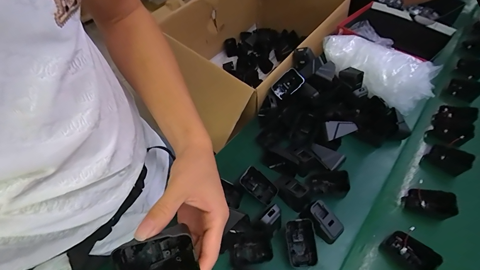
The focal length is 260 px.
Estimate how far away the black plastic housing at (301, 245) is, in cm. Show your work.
Edge pixels: (297, 219), (304, 266)
Actual size: about 7.7 cm
Apparent size = sqrt((304 - 297)^2 + (266 - 219)^2) = 48 px
Depth = focal length * actual size / apparent size = 260 * 7.7 / 48 = 41.7 cm
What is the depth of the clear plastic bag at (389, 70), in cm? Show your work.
Edge pixels: (325, 56), (433, 94)
Actual size: about 27.3 cm
Apparent size = sqrt((433 - 325)^2 + (94 - 56)^2) = 114 px
Depth = focal length * actual size / apparent size = 260 * 27.3 / 114 = 62.3 cm
